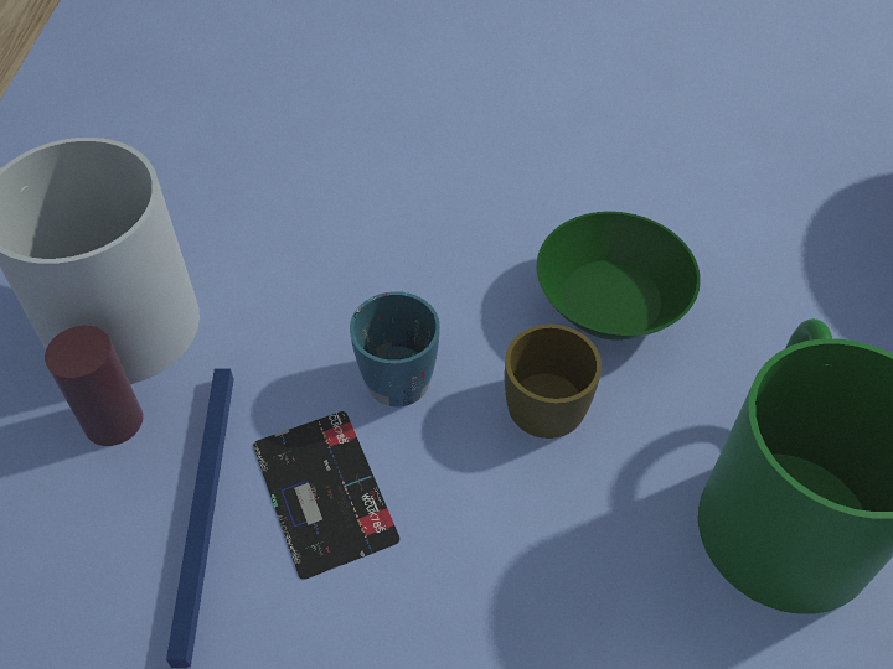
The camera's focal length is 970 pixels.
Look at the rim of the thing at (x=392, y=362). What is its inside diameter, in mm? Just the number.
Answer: 44
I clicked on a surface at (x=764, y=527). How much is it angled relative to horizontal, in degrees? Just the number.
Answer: 90
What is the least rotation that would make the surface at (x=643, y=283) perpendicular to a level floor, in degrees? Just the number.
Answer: 90
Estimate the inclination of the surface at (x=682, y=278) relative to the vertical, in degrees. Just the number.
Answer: 31
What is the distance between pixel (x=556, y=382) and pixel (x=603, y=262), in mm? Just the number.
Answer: 95
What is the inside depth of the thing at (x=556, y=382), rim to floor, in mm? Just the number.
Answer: 39
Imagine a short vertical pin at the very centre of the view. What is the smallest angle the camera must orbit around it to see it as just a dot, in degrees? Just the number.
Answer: 37
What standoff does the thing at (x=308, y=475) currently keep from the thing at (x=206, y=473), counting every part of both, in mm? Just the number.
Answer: 16
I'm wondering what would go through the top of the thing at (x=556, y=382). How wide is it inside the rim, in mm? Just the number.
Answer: 46
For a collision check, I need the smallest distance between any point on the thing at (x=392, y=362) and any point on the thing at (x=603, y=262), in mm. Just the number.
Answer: 69
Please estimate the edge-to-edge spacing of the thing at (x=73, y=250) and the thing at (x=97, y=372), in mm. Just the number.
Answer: 7
